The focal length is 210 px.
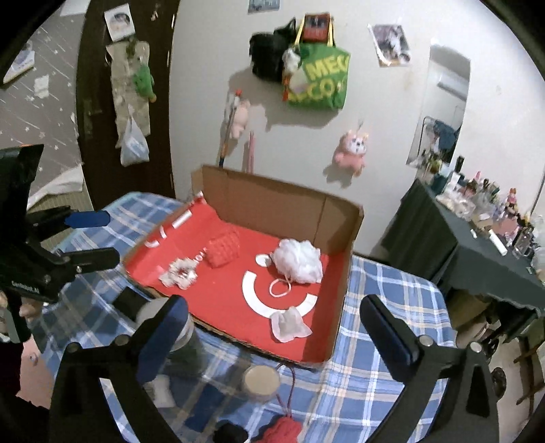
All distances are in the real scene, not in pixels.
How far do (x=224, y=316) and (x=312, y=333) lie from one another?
0.138m

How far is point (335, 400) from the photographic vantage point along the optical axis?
0.213 m

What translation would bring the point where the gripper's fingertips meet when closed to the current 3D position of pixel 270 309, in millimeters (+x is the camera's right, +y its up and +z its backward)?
(-5, -81, -194)

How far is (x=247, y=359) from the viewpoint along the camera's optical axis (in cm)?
25.5

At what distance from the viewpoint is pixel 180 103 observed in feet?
4.016

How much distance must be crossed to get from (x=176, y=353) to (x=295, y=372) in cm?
16.7

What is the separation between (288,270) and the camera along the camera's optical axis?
1.152 feet

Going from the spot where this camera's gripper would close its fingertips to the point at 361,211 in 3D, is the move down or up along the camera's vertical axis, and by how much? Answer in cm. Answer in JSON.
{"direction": "up", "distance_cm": 8.0}

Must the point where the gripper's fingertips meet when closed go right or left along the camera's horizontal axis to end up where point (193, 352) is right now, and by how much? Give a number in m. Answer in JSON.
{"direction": "left", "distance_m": 0.086}

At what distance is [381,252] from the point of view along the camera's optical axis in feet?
4.573

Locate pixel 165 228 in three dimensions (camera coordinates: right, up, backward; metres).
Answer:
(-0.217, 0.017, -0.380)

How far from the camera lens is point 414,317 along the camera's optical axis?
0.318 metres

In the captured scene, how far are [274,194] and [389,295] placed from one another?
0.311m

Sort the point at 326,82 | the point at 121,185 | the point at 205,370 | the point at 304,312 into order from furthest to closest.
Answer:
the point at 121,185
the point at 326,82
the point at 304,312
the point at 205,370

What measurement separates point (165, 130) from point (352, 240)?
5.386 ft

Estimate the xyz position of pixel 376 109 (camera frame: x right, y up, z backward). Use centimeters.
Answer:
(56.7, 69.7, -88.6)

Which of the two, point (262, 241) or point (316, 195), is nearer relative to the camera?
point (316, 195)

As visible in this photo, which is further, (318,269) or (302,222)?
(302,222)

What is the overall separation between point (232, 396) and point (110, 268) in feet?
0.701

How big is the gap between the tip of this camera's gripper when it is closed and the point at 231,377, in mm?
194

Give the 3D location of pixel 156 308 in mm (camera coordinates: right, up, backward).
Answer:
(-116, -71, -175)

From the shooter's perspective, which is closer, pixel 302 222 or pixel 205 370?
pixel 205 370

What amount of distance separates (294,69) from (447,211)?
0.972 metres

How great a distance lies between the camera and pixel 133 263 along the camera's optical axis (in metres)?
0.308

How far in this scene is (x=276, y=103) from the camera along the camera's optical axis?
1060 millimetres

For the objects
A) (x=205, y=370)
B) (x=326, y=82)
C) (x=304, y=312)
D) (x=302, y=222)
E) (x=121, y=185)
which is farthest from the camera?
(x=121, y=185)

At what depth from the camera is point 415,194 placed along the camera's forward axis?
0.971 metres
